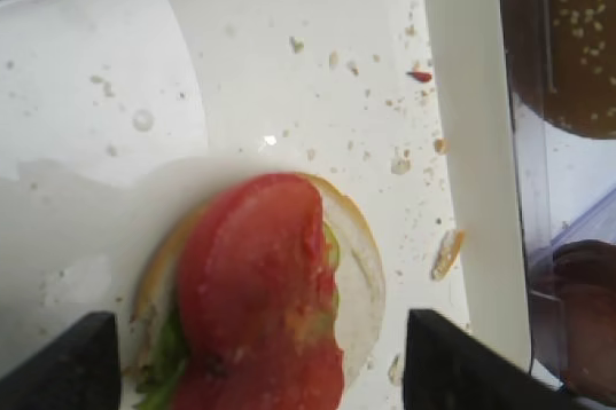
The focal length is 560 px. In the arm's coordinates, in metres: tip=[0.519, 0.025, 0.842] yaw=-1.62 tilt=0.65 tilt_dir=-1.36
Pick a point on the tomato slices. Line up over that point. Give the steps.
Tomato slices: pixel (258, 317)
Going straight down, the gripper lands at: (206, 317)
Offset right in the image ≈ 0.016 m
Offset up in the image ≈ -0.004 m
Image right, in the arm's axes = (cos(yaw), sin(yaw)) = (cos(-1.62), sin(-1.62)) = (-0.049, -0.999)
Image up, in the arm's axes = (-sin(yaw), cos(yaw)) = (0.999, -0.049)
Move = offset right * image right + offset up * image up = 0.016 * (-0.049, -0.999) + (-0.004) * (0.999, -0.049) = (-0.005, -0.016) m
Target = tip + move = (0.519, 0.025) + (-0.005, -0.016) = (0.514, 0.009) m
Length of the move = sqrt((-0.005)^2 + (-0.016)^2) = 0.017 m
Already lined up (within 0.02 m)? 0.017 < 0.02, so yes
